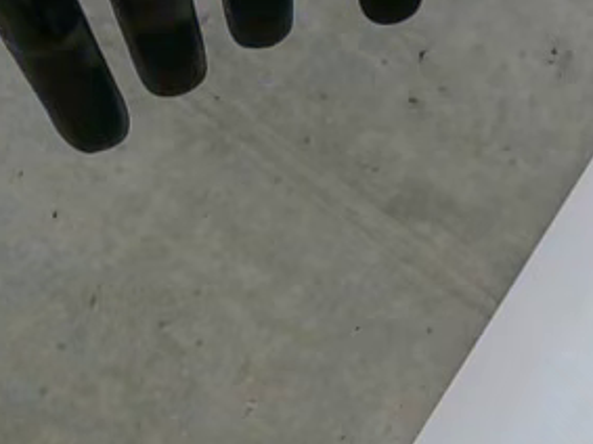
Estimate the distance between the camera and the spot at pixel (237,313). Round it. 25 in from the camera.
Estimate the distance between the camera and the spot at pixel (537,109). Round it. 27 in from the camera.
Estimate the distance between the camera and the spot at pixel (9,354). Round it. 24 in from the camera.
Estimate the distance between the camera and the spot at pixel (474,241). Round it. 26 in from the camera.
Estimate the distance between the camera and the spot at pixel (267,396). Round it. 25 in from the camera.
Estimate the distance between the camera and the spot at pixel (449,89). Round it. 27 in from the camera.
